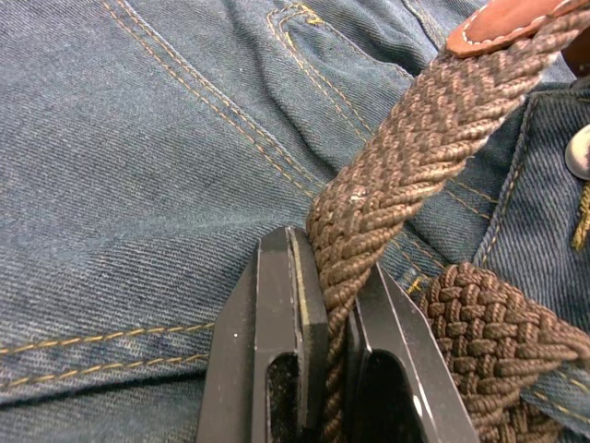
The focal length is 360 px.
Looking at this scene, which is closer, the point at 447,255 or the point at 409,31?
the point at 447,255

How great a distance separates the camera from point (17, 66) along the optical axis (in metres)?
0.11

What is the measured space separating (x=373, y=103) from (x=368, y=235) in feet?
0.30

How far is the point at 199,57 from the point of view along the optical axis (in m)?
0.14

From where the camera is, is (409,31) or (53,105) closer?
(53,105)

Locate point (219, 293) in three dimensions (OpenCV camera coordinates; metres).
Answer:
(-0.018, 0.018, 0.088)

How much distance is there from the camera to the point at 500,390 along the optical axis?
67 millimetres

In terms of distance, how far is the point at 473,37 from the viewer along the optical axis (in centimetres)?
7.5

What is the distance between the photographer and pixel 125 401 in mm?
71

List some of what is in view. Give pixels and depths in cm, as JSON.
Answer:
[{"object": "braided belt", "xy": [406, 138], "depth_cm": 7.1}]

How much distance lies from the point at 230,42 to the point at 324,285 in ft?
0.39

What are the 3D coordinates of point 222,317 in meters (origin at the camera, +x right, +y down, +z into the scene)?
(-0.012, 0.017, 0.062)

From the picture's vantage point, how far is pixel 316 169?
11.8 centimetres

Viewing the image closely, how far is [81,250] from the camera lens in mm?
83

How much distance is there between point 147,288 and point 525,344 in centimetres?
7.9

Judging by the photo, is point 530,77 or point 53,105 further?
point 53,105

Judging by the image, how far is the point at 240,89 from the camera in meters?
0.13

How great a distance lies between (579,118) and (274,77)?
10.1cm
